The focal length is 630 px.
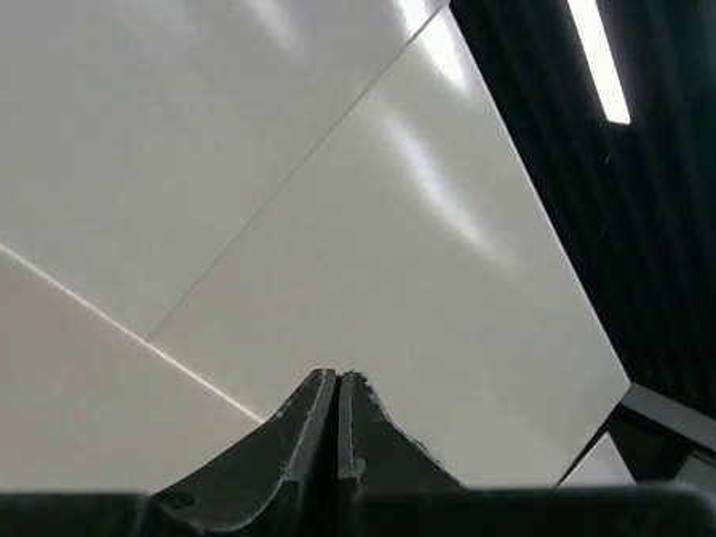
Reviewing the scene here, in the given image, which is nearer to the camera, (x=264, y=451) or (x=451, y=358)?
(x=264, y=451)

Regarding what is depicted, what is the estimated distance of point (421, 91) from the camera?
970 millimetres

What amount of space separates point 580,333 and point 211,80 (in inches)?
43.22

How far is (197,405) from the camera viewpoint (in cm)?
85.4

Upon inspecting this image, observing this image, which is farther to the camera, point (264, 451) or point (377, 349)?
point (377, 349)

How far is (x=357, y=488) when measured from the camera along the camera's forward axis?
0.08 m

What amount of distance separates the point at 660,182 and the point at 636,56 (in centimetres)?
69.5

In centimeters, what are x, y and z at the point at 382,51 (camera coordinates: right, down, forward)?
(3.5, -30.5, 90.7)

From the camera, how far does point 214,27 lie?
74.8 centimetres

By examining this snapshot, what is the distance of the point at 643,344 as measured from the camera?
4.38 metres

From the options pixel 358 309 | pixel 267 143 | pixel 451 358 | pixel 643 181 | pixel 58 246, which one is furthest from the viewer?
pixel 643 181

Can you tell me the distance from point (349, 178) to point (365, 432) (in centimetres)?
84.7

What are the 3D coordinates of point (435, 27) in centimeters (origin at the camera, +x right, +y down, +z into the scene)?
(11.5, -35.6, 95.2)

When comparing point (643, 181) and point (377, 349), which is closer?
point (377, 349)

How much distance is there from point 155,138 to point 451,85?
486 millimetres

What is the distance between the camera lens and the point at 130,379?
780 millimetres

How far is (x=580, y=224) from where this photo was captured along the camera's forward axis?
12.700ft

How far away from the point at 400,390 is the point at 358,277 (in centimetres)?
26.6

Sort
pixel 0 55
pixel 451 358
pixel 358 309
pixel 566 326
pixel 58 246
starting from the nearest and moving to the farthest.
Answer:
pixel 0 55
pixel 58 246
pixel 358 309
pixel 451 358
pixel 566 326

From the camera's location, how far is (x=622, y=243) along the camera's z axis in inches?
146.99

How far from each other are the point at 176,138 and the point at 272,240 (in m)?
0.20

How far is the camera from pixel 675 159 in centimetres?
302.5

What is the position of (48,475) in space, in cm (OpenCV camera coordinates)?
(-38.5, 25.7, 75.1)
